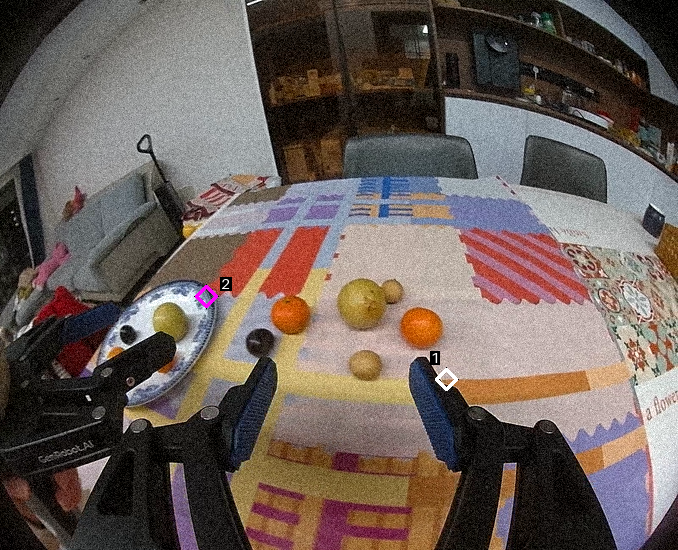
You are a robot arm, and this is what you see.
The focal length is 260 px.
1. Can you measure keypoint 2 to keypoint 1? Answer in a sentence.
My estimate is 0.307 metres.
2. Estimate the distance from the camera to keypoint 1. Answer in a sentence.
Keypoint 1 sits about 0.211 metres away.
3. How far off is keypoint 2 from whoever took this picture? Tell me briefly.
Looks like 0.321 metres.
